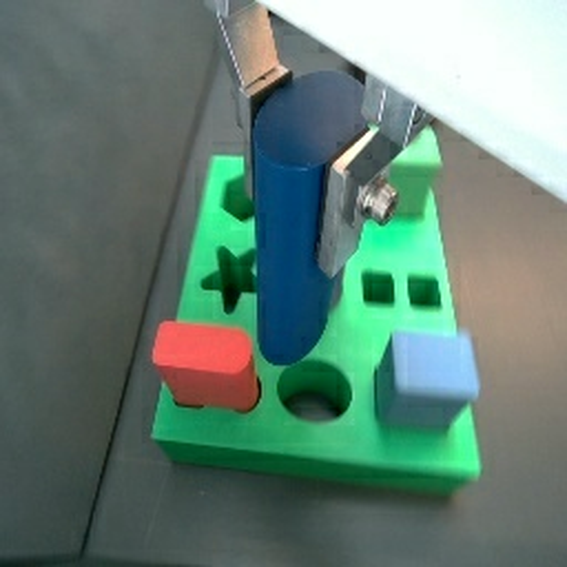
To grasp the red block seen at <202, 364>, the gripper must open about 63 mm.
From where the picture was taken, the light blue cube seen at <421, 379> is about 208 mm away.
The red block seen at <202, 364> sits 216 mm from the camera.
